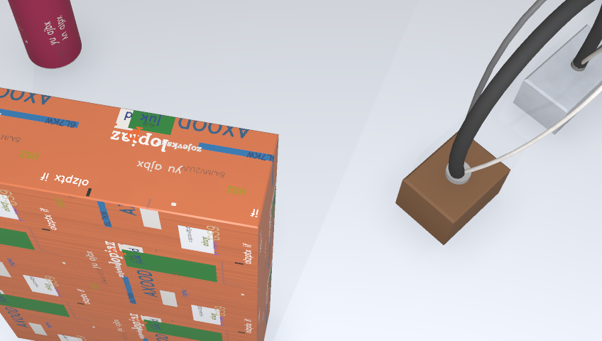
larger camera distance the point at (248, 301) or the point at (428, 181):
The point at (428, 181).
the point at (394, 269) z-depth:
719 mm.
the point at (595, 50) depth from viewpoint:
767 mm.
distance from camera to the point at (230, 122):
789 mm.
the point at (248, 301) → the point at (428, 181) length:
252 mm.
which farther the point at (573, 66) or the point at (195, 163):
The point at (573, 66).
